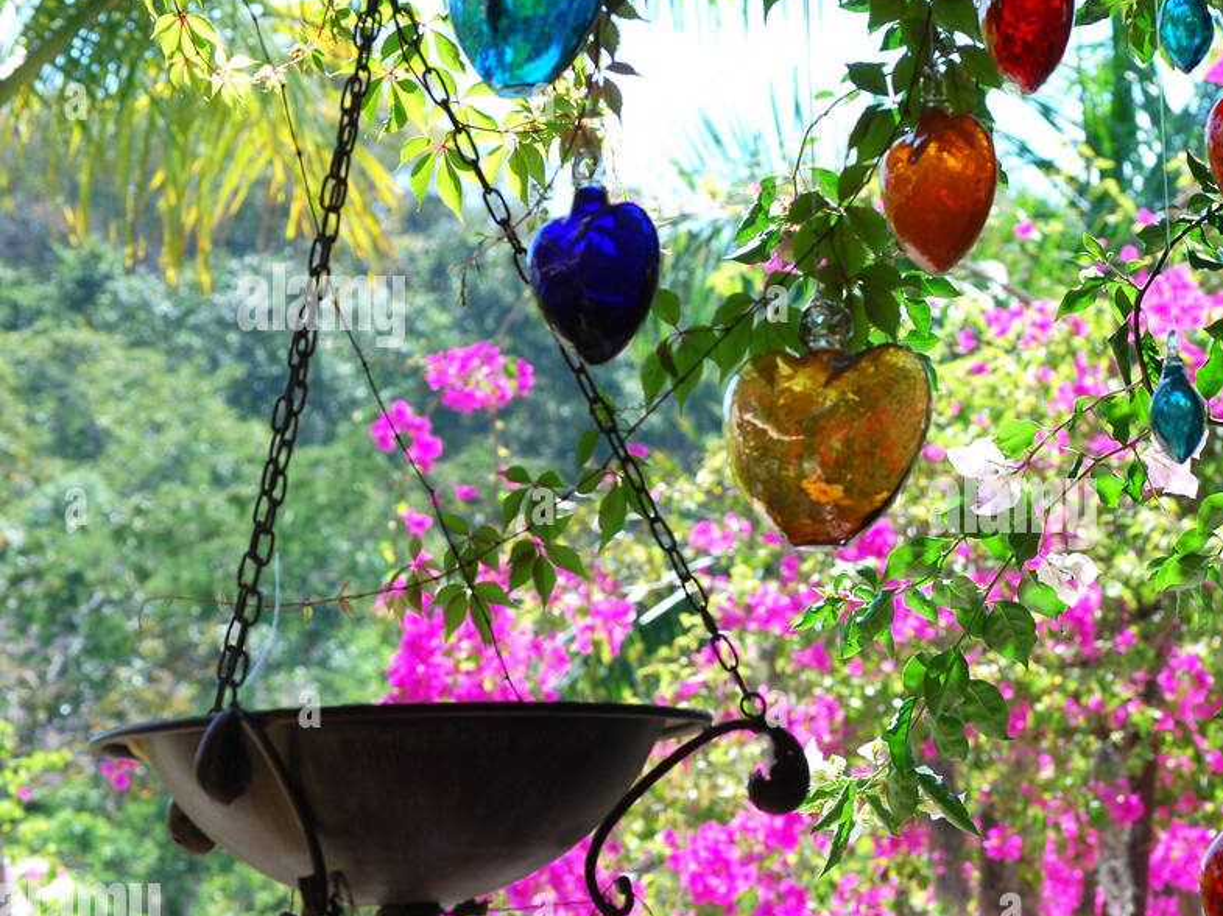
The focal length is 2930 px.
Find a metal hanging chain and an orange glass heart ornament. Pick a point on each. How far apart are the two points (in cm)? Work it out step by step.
Metal hanging chain: pixel (303, 345), depth ≈ 177.8 cm
Orange glass heart ornament: pixel (828, 430), depth ≈ 161.8 cm
Offset in the image plane ≈ 33.3 cm
Depth offset = 177.8 − 161.8 = 16.0 cm
Distance = √(offset in the image plane² + depth offset²) = √(33.3² + 16.0²) = 36.9 cm
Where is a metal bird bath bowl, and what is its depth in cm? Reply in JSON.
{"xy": [413, 787], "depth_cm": 160.3}
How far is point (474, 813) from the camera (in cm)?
162.1
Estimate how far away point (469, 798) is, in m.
1.614
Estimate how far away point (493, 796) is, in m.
1.620
